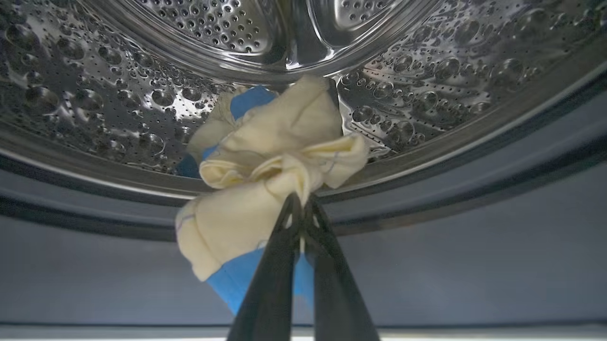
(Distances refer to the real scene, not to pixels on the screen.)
Q: Please compute the straight-line distance between the point at x=322, y=46 and the point at x=340, y=71.
A: 4.7 cm
Q: is the point at x=322, y=46 further away than 20 cm from cam
A: Yes
Q: Estimate the distance that separates the point at x=351, y=35 and the point at x=363, y=54.
A: 3.2 cm
Q: In this picture, how far from the camera is the point at x=340, y=71?
A: 35.2 cm
